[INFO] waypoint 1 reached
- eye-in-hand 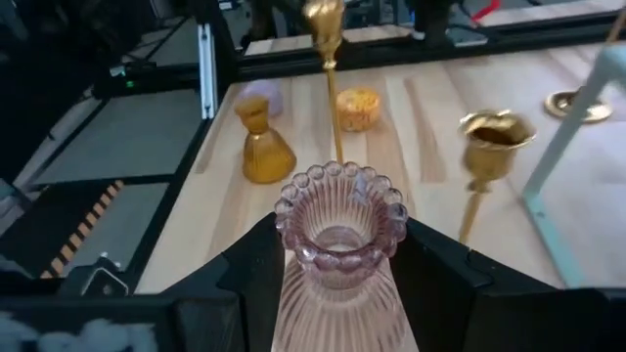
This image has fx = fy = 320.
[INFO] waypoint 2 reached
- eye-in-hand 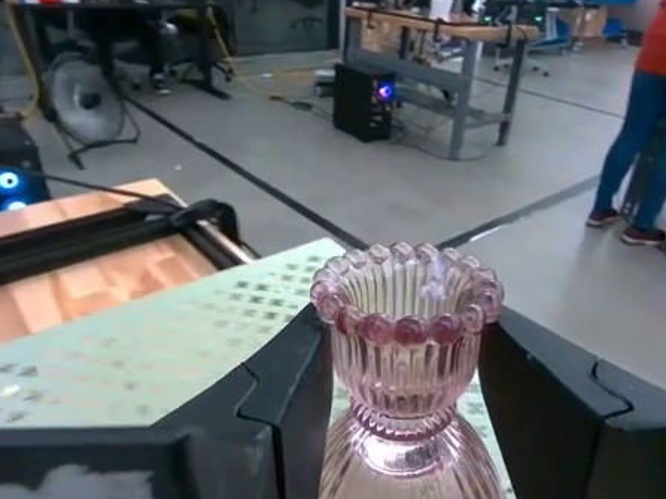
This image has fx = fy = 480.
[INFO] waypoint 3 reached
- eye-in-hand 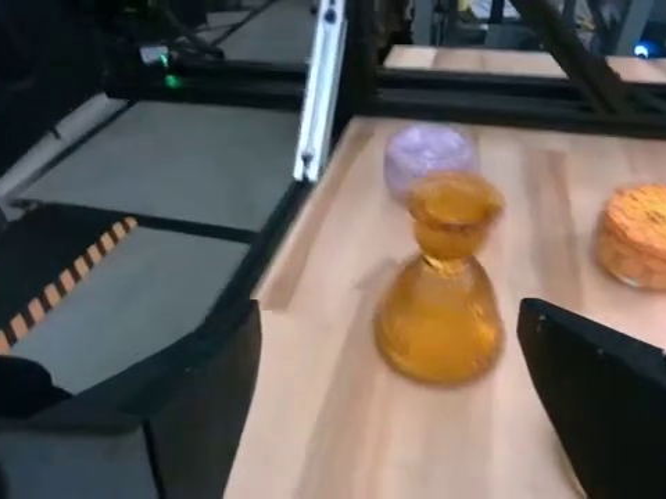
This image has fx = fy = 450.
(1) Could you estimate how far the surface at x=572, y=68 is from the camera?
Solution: 13.6 in
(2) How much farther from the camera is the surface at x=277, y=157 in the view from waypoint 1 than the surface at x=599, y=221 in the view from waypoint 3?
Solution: 4.7 in
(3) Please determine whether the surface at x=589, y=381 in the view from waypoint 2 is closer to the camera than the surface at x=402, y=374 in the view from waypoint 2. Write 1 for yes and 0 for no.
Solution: 1
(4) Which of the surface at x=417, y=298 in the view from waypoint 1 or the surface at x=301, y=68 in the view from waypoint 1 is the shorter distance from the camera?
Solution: the surface at x=417, y=298 in the view from waypoint 1
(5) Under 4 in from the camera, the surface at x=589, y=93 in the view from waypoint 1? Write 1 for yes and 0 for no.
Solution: 0
